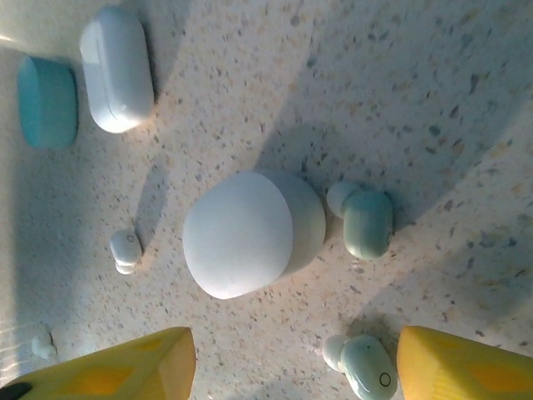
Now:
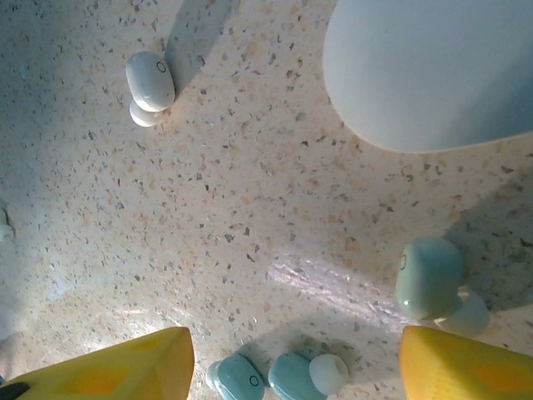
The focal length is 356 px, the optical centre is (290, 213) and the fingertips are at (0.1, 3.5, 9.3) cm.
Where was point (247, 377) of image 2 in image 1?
out of view
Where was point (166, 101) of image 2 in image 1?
[135, 258]
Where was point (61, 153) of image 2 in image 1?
[83, 290]
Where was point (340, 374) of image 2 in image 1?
out of view
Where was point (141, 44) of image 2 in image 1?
[122, 221]
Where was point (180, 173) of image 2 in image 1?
[151, 302]
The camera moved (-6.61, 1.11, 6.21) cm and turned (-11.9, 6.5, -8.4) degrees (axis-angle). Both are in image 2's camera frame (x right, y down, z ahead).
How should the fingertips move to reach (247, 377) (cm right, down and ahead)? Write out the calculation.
In image 1: out of view, so can't triangulate
Depth: about 13.5 cm
Right of the camera = (x - centre x) * depth / focal length = (247 - 290) * 13.5 / 356 = -1.6 cm
Down from the camera = (y - centre y) * depth / focal length = (377 - 213) * 13.5 / 356 = 6.2 cm
Offset = (right, down, depth) - fingertips = (-1.6, 6.2, 13.5) - (0.1, 3.5, 9.3) = (-1.7, 2.7, 4.2) cm
If I closed now, would that point be between the fingertips? no
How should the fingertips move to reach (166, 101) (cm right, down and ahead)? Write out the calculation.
In image 1: (135, 258)
Lens distortion: small
Without the rotation = (135, 258) rotated by (11.9, -6.5, 8.4) degrees = (84, 157)
Shift in x = 84 - 166 = -82 px
Pixels from centre = 84 - 290 = -206 px
Depth = (focal length * move right - pixels from centre * move ahead) / shift = (356 * (-6.61) - (-206) * 6.21) / (-82) = (-2353.16 - (-1279.26)) / (-82) = -1073.9 / (-82) = 13.1 cm
Right of the camera = (x - centre x) * depth / focal length = (166 - 290) * 13.1 / 356 = -4.6 cm
Down from the camera = (y - centre y) * depth / focal length = (101 - 213) * 13.1 / 356 = -4.1 cm
Offset = (right, down, depth) - fingertips = (-4.6, -4.1, 13.1) - (0.1, 3.5, 9.3) = (-4.7, -7.6, 3.8) cm
If I closed now, would that point be between the fingertips? no
